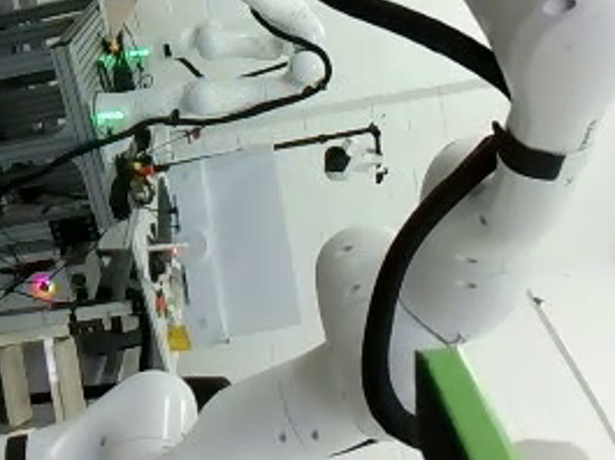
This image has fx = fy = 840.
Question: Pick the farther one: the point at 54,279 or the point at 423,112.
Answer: the point at 423,112

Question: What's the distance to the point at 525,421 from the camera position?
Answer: about 298 centimetres

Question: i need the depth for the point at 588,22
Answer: about 44 centimetres

